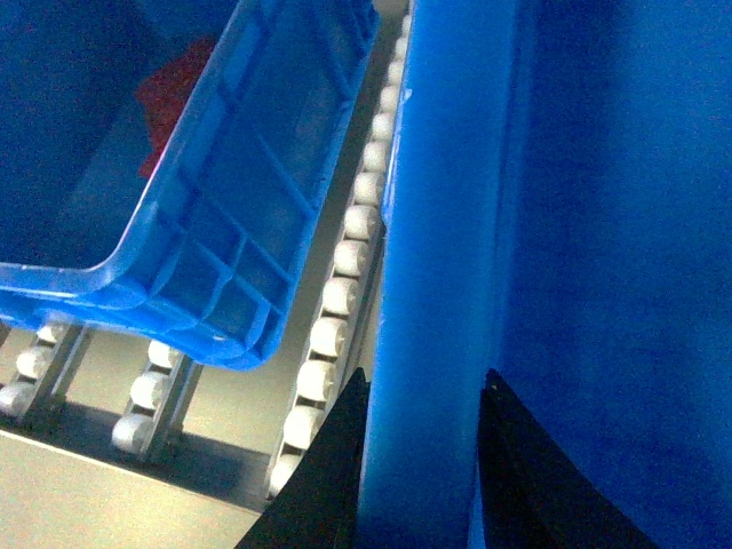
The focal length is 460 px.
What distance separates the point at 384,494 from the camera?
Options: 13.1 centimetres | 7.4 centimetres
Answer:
7.4 centimetres
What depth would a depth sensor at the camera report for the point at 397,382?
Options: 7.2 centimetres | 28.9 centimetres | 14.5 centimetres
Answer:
7.2 centimetres
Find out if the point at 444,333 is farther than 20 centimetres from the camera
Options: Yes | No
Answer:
No
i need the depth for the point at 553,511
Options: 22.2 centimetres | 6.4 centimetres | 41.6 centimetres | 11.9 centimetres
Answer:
6.4 centimetres
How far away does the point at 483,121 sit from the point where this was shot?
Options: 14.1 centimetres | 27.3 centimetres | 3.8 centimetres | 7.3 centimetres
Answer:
7.3 centimetres
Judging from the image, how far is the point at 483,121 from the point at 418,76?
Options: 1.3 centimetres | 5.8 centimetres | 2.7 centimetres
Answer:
1.3 centimetres
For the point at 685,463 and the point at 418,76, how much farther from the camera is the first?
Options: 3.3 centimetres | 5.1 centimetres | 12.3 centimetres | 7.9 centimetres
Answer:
12.3 centimetres
